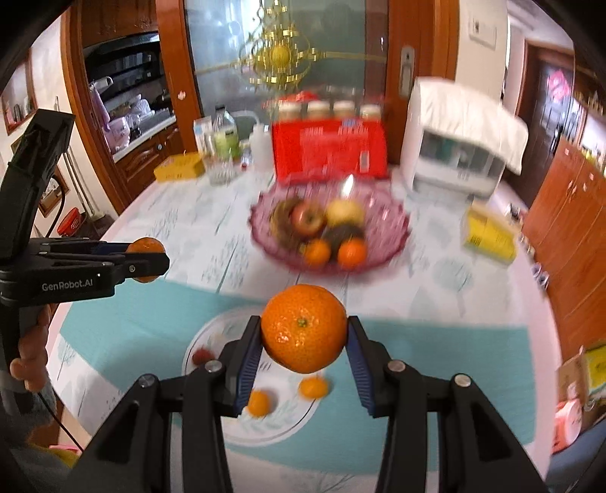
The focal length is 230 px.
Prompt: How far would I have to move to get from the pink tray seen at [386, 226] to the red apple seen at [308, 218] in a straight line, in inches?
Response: 5.6 inches

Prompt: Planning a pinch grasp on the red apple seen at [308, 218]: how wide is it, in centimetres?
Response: 6.1 centimetres

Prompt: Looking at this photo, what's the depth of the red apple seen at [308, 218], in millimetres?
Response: 395 millimetres

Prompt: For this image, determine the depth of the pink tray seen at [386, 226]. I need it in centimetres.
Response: 39.9 centimetres

